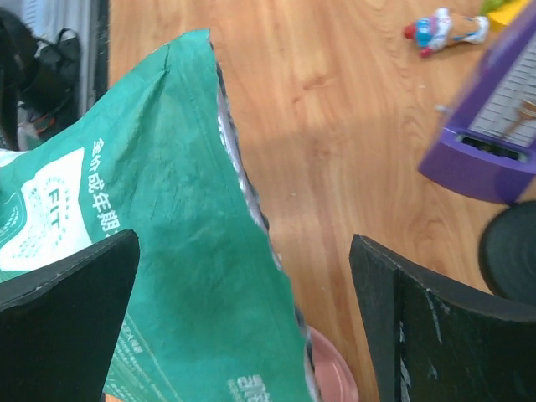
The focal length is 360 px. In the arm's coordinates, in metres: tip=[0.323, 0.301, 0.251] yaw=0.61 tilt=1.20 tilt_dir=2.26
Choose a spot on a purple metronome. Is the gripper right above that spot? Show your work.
Purple metronome: at (535, 79)
Spot straight below the gripper: (242, 242)
Gap right in the image: about 0.171 m
Gap up in the image: about 0.114 m
Image right, in the arm's axes = (cos(yaw), sin(yaw)) = (cos(0.61), sin(0.61)) = (0.820, 0.573)
Image up, in the arm's axes = (-sin(yaw), cos(yaw)) = (-0.573, 0.820)
Move = gap right * image right + gap up * image up = 0.171 * (0.820, 0.573) + 0.114 * (-0.573, 0.820) = (0.075, 0.191) m
Goal = tip + move = (0.323, 0.301) + (0.075, 0.191) = (0.398, 0.492) m
Length of the move = sqrt(0.075^2 + 0.191^2) = 0.205 m
Lined up (within 0.02 m)? 0.205 >= 0.02, so no
